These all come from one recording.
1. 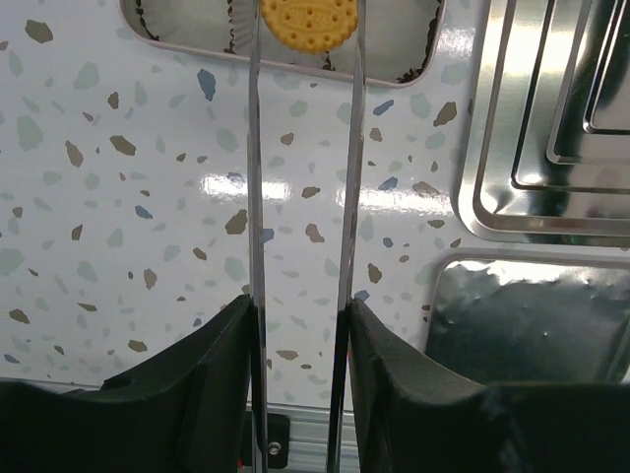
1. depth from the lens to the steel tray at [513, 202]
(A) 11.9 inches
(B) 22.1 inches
A
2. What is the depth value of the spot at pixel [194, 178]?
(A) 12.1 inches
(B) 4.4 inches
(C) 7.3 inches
A
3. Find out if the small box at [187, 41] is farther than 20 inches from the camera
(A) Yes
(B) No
B
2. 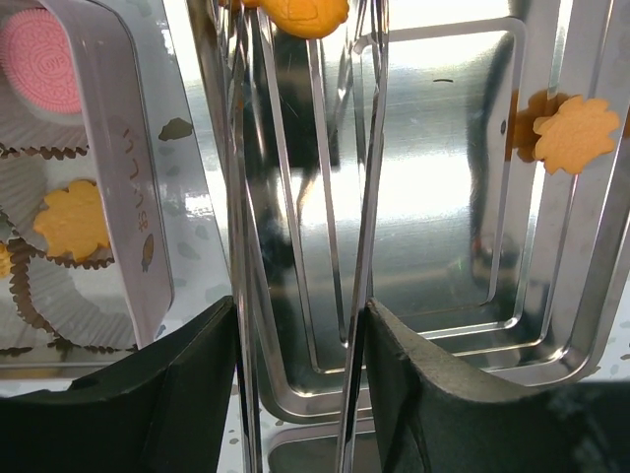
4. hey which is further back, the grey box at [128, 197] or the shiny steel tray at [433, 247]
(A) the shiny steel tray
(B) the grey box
A
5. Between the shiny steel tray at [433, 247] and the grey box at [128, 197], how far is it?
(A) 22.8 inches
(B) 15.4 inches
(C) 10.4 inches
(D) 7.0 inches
D
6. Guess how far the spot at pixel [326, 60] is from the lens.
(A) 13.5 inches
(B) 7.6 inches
B
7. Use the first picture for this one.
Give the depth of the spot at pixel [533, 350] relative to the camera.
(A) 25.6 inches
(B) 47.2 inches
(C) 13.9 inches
C
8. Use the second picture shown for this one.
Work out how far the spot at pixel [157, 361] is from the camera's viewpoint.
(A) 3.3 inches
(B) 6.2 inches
A
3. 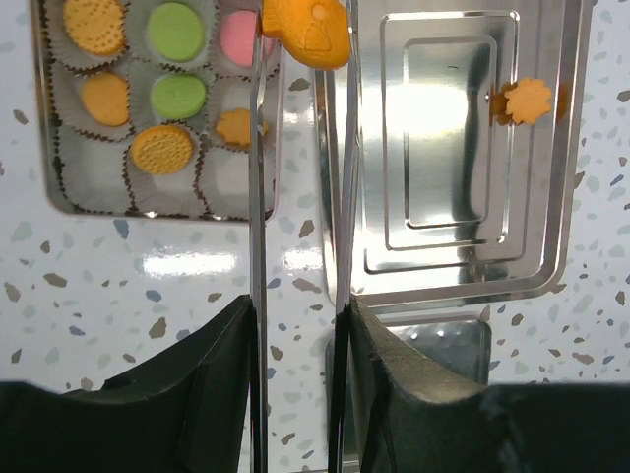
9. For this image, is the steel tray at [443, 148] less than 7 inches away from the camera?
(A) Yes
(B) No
B
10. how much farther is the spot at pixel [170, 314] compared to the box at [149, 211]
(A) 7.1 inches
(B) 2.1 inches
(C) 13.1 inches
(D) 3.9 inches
B
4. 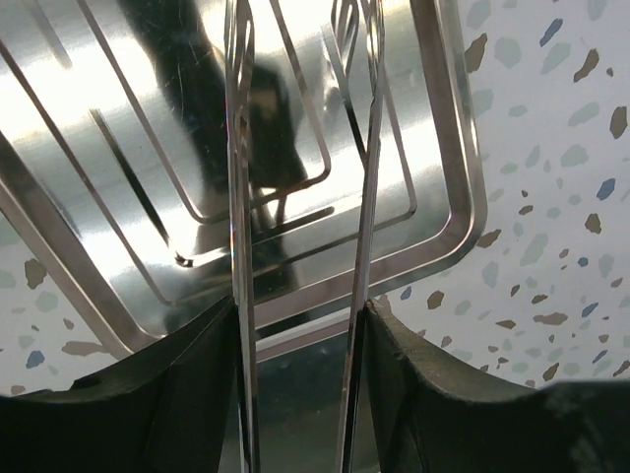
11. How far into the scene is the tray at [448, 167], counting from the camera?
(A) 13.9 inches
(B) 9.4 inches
B
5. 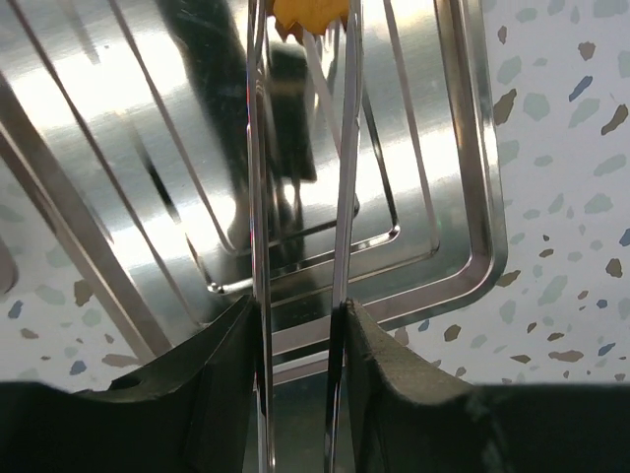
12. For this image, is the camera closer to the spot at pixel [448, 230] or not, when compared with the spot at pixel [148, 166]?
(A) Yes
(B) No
B
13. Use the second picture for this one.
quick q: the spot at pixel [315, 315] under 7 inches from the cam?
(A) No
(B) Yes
A
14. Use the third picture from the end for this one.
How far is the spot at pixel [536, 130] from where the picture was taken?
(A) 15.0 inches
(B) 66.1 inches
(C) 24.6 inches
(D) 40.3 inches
A
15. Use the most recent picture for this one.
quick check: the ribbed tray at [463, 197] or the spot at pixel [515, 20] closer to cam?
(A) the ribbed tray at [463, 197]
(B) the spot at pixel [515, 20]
B
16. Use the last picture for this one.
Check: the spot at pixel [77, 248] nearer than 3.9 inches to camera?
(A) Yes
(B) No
B
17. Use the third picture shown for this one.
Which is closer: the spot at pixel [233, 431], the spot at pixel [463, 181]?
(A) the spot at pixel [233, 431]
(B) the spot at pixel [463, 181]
A
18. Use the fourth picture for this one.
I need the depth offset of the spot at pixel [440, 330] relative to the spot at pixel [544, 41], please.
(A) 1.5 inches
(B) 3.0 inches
B
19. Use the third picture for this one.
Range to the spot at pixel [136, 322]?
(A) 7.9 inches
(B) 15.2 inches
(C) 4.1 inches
B
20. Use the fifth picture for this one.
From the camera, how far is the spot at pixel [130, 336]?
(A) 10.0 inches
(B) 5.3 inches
A
